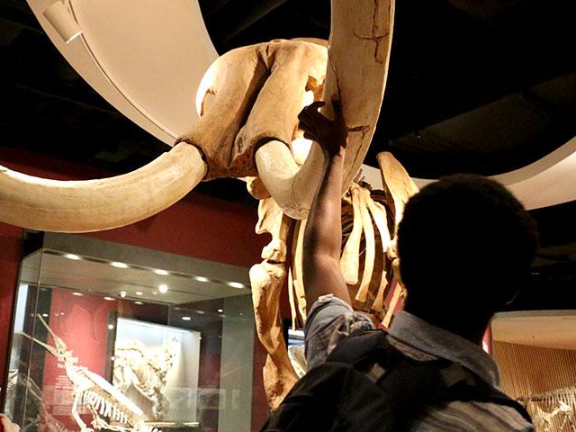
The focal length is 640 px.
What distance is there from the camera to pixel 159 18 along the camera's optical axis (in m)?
3.70

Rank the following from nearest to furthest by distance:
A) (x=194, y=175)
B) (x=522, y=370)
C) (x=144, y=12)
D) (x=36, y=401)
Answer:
(x=194, y=175) < (x=144, y=12) < (x=36, y=401) < (x=522, y=370)

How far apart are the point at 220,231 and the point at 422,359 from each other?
5.43 m

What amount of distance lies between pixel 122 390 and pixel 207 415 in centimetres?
76

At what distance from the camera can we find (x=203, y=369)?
17.7 ft

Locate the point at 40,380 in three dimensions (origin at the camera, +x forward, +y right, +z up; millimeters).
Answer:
(4706, -1776, -1183)

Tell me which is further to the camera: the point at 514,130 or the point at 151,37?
the point at 514,130

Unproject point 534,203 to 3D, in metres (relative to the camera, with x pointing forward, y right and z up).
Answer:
(6.83, 2.66, 0.13)

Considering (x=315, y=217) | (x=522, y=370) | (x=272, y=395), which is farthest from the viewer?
(x=522, y=370)

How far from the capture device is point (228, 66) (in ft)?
7.45

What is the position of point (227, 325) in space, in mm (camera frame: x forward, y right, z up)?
(5560, -522, -942)

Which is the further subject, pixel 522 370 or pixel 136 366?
pixel 522 370

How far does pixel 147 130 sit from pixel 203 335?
1753 mm

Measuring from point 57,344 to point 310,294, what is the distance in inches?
154

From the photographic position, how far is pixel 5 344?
4.84m

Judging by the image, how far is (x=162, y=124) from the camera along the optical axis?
191 inches

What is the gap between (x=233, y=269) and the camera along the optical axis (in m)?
5.69

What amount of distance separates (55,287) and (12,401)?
844 mm

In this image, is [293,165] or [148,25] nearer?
[293,165]

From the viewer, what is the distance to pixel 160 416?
5125mm

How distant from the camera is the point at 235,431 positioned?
557 cm

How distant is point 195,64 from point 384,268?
70.0 inches

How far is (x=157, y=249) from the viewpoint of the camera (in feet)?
18.8
